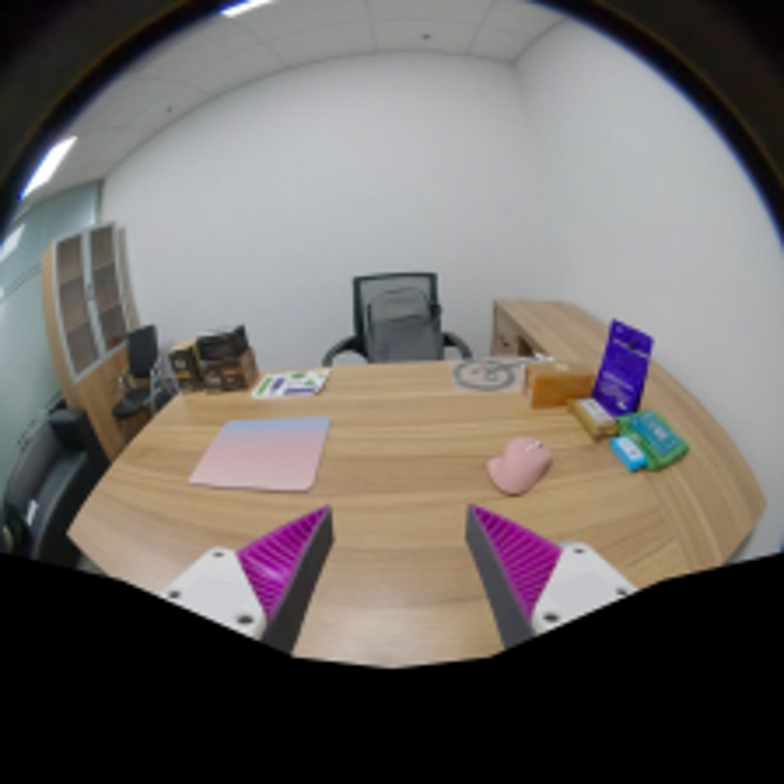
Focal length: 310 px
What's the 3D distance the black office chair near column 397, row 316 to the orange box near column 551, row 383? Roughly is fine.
Approximately 36 inches.
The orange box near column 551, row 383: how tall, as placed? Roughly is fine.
I'd say 3 inches.
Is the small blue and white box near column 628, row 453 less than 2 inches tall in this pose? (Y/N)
Y.
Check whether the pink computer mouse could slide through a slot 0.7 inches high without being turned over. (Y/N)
N.
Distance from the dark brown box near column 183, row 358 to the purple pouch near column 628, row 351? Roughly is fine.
About 45 inches apart.
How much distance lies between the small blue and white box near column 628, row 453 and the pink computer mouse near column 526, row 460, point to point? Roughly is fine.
It comes to 8 inches.
